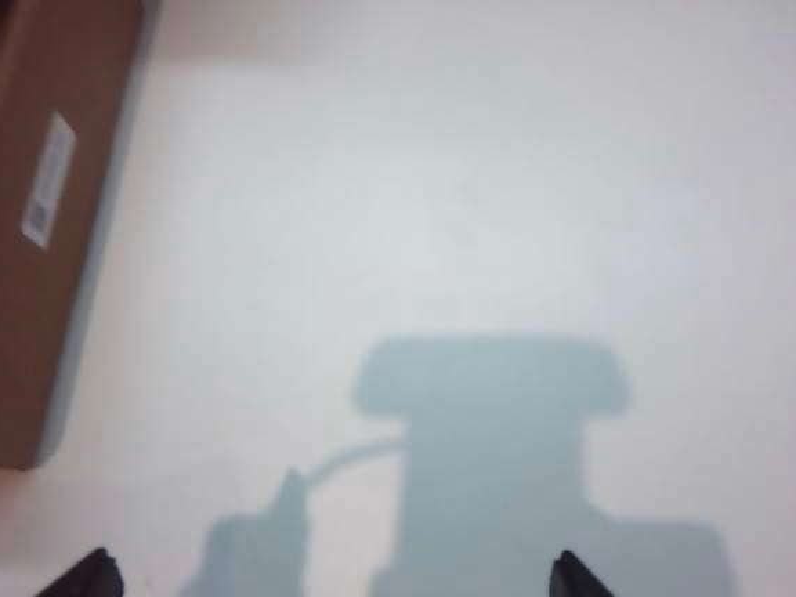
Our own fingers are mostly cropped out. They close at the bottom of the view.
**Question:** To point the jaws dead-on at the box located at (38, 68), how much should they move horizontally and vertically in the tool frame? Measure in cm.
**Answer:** 10.2 left, 5.0 up

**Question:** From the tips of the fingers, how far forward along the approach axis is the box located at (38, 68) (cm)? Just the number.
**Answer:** 13.8

